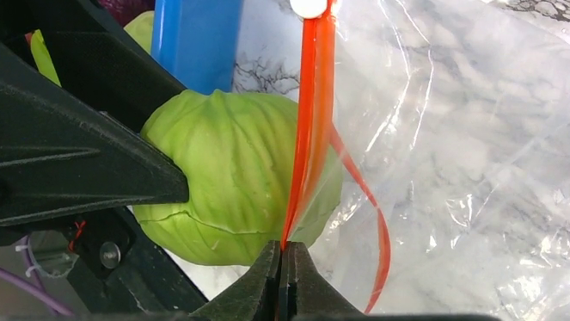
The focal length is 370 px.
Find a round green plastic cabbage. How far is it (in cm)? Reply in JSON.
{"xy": [225, 132], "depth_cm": 14.4}
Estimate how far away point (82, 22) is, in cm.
16.5
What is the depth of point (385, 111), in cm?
30.8
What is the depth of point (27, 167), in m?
0.138
